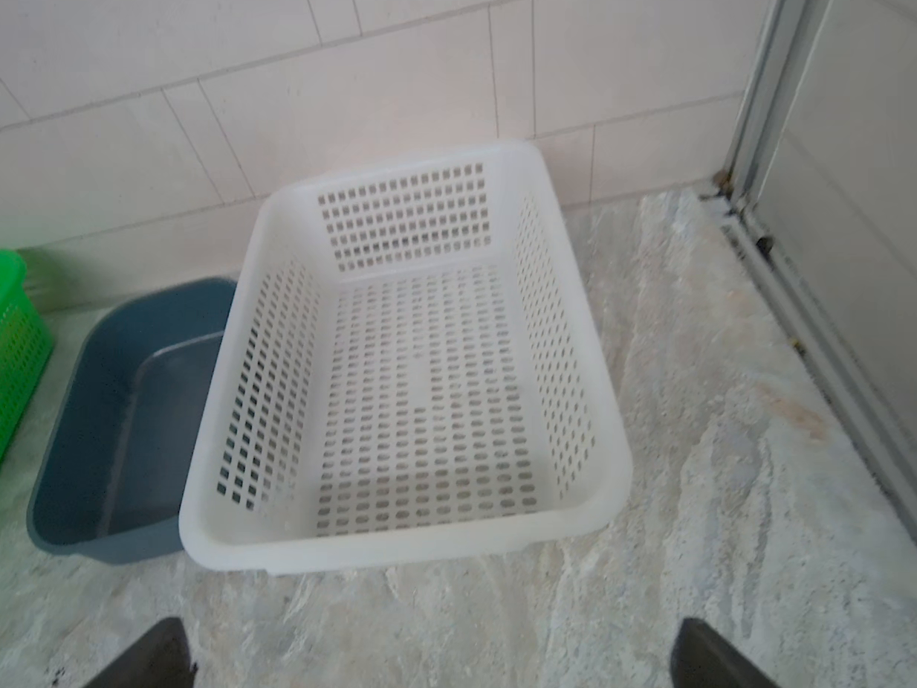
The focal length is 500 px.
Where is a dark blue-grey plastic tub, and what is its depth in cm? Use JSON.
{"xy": [111, 481], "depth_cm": 45.8}
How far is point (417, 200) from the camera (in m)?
0.491
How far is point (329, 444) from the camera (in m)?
0.430
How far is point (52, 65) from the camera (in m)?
0.438
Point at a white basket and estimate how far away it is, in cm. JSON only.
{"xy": [413, 428], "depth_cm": 42.2}
